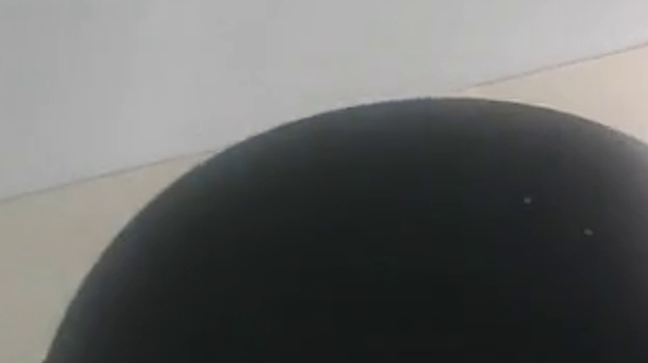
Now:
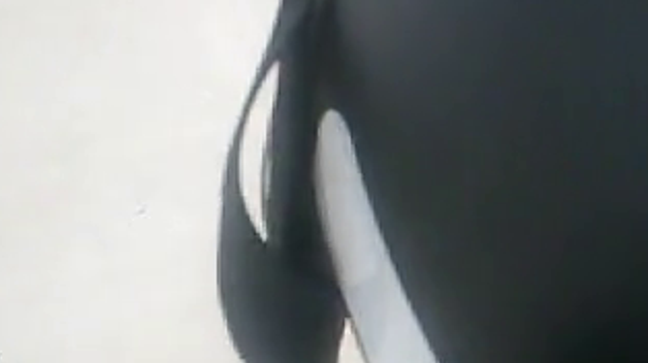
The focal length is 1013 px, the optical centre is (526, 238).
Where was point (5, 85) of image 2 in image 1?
out of view
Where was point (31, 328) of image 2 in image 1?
out of view
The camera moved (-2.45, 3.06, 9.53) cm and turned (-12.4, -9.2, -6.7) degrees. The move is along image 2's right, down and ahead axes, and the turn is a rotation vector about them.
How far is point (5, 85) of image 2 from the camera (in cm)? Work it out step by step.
Match in image 1: out of view, so can't triangulate
Depth by eye: about 51.2 cm
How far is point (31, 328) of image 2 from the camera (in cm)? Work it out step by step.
Match in image 1: out of view, so can't triangulate
Depth by eye: about 44.6 cm
